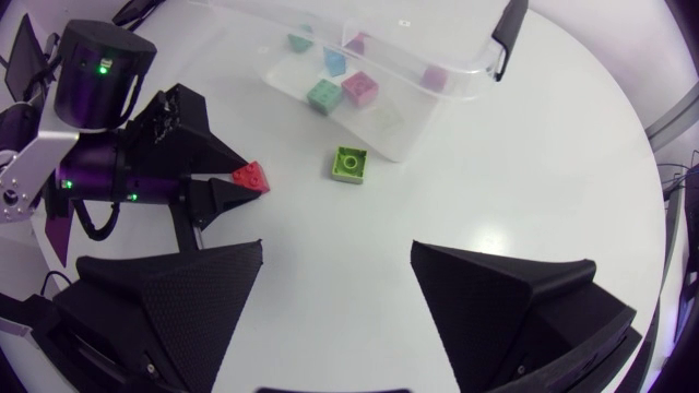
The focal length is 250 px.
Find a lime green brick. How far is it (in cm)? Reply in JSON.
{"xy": [351, 157], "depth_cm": 25.2}
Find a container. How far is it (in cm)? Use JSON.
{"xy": [426, 49], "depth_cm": 31.8}
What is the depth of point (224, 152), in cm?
22.7
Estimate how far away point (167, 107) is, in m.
0.13
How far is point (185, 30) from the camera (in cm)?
40.8
